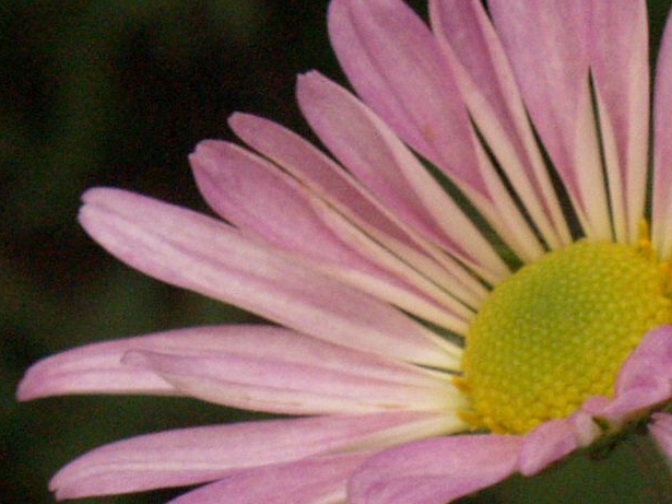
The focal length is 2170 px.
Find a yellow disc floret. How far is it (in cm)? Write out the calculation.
Pixel: (562, 331)
Opposite edges: (470, 417), (653, 255)
Size in pixels = √((653 − 470)² + (417 − 255)²) = 244 px
Physical size ≈ 1.5 cm
Distance = focal length × physical size ÷ size in pixels = 2170 × 1.5 ÷ 244 = 13.3 cm
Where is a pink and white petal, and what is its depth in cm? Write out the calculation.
Pixel: (223, 452)
Opposite edges: (52, 478), (429, 419)
Size in pixels = √((429 − 52)² + (478 − 419)²) = 382 px
Physical size ≈ 2.2 cm
Distance = focal length × physical size ÷ size in pixels = 2170 × 2.2 ÷ 382 = 12.5 cm
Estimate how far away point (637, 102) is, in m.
0.126
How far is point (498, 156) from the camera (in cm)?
13.6
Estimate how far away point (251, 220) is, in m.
0.133
